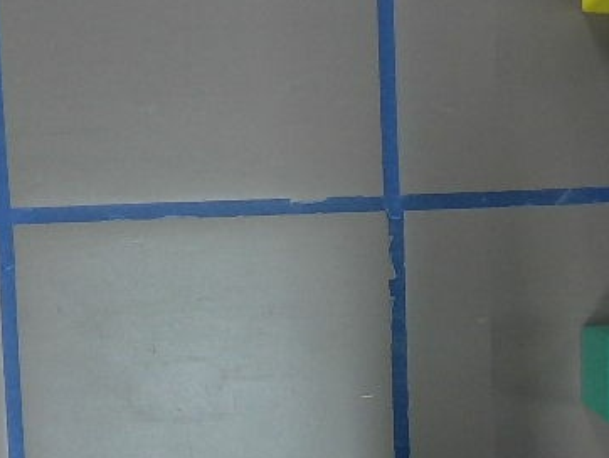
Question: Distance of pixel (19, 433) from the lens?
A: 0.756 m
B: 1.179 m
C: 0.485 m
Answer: C

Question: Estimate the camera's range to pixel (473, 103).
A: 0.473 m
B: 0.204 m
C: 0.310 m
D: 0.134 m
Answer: A

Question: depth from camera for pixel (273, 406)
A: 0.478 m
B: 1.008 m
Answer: A

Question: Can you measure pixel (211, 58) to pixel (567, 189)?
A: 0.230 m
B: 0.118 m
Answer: A

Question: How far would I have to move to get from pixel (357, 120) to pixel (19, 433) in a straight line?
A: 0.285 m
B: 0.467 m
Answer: A

